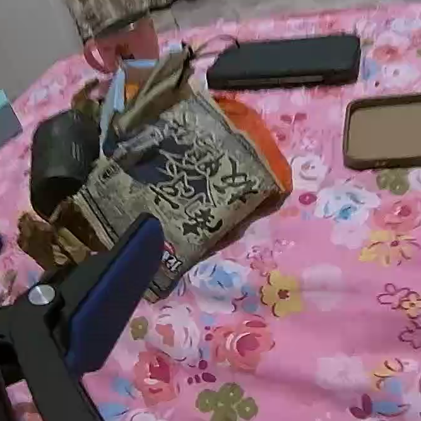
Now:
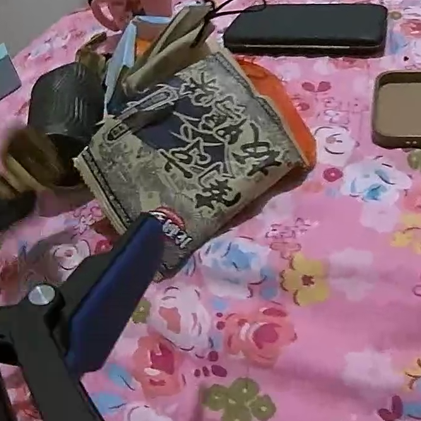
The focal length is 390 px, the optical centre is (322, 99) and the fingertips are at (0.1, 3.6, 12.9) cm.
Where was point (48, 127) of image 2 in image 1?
[50, 170]
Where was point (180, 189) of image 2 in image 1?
[169, 219]
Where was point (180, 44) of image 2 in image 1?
[163, 88]
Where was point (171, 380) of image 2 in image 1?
[168, 388]
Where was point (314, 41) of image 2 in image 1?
[290, 74]
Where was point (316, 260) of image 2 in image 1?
[291, 277]
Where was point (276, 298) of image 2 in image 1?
[257, 312]
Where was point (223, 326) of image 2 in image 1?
[210, 338]
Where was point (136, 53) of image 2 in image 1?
[125, 97]
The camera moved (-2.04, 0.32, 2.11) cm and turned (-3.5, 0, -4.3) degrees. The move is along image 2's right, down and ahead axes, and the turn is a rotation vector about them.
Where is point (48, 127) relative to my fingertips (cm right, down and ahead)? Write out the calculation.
In image 1: (50, 170)
Lens distortion: too large to triangulate
Depth by eye ≈ 20.7 cm
Right of the camera ≈ -17.7 cm
Down from the camera ≈ 1.8 cm
Offset = (right, down, depth) - fingertips = (-17.7, 1.8, 20.7) - (0.1, 3.6, 12.9) = (-17.8, -1.8, 7.8) cm
Would closing now pinch that exact spot? no
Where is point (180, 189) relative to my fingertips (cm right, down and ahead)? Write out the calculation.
In image 1: (169, 219)
Lens distortion: too large to triangulate
Depth by eye ≈ 19.6 cm
Right of the camera ≈ -7.6 cm
Down from the camera ≈ 4.8 cm
Offset = (right, down, depth) - fingertips = (-7.6, 4.8, 19.6) - (0.1, 3.6, 12.9) = (-7.7, 1.2, 6.7) cm
Would closing now pinch that exact spot? no
